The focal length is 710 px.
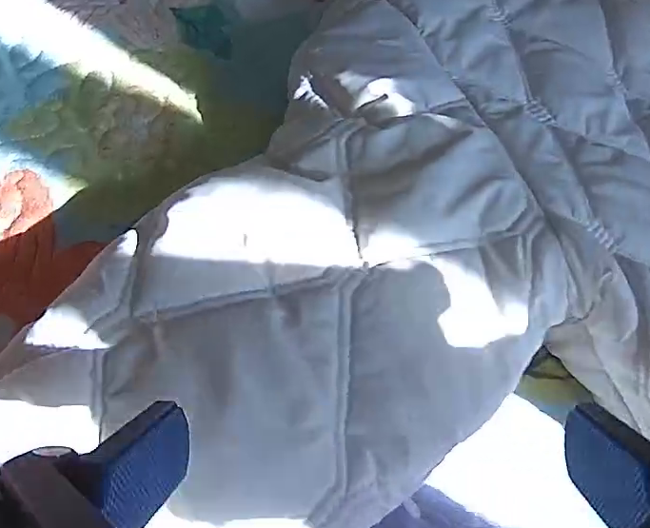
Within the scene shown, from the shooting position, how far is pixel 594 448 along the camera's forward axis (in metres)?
0.127

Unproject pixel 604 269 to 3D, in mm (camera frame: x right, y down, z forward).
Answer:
(123, 3, 299)

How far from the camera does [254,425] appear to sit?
0.757ft

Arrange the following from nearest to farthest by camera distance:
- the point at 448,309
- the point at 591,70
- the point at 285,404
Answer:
the point at 285,404, the point at 448,309, the point at 591,70

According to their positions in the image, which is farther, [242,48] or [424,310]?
[242,48]

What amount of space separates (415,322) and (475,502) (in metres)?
0.086

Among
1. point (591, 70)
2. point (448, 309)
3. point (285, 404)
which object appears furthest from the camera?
point (591, 70)

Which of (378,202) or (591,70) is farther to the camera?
(591,70)

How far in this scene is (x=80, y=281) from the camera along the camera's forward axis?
0.257 m

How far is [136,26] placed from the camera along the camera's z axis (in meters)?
0.425

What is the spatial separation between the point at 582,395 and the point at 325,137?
170 millimetres

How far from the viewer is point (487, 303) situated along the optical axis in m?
0.280

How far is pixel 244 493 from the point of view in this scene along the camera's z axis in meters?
0.222

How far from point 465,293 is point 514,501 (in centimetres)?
9.4

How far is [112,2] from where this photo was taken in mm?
434

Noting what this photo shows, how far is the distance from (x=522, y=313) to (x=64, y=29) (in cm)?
32.5

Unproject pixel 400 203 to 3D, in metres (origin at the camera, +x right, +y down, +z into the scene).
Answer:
(0.030, -0.025, 0.288)

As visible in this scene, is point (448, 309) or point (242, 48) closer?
point (448, 309)

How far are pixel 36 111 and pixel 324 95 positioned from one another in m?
0.166

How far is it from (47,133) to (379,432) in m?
0.248

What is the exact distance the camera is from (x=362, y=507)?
23.5 centimetres

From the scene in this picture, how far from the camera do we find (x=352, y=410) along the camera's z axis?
245 mm

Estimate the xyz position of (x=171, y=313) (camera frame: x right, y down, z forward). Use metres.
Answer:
(-0.054, 0.017, 0.247)
